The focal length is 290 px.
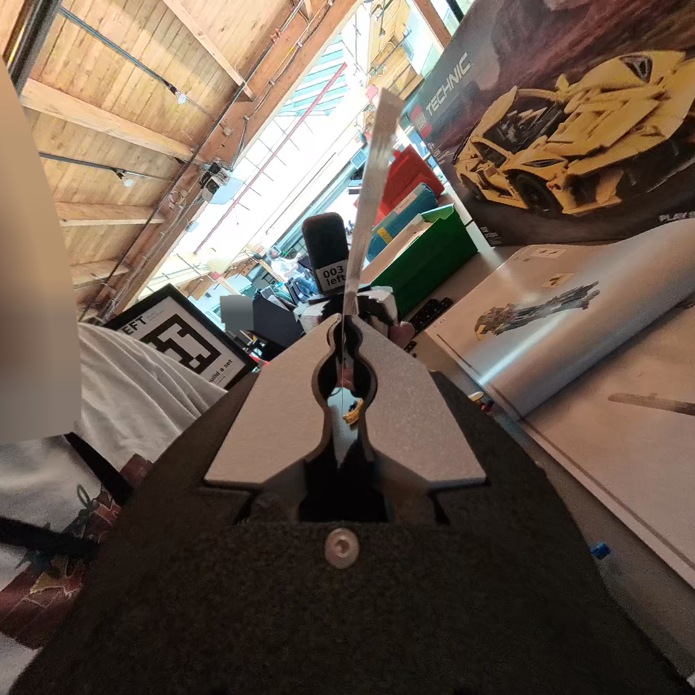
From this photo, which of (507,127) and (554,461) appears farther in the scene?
(507,127)

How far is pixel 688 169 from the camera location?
213mm

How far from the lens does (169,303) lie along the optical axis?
0.746 meters

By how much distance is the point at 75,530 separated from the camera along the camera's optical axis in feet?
0.891

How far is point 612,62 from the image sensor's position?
205mm

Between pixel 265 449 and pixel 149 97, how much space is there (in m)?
4.917

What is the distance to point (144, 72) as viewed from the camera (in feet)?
10.087

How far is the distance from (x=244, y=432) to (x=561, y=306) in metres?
0.290

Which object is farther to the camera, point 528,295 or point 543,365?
point 528,295

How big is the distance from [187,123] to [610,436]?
18.346ft

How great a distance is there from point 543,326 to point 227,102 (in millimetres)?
5826

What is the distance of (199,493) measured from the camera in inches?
2.43

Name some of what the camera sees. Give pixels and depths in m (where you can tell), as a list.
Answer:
- sticker sheet (370,195): 0.093 m
- open booklet (545,312)

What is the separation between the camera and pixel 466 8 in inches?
172.47

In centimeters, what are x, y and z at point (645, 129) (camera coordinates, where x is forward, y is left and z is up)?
(21.8, -22.2, 16.2)

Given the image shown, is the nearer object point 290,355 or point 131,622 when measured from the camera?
point 131,622

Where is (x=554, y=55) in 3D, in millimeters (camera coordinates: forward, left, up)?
(231, -165, 231)

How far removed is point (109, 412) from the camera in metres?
0.340
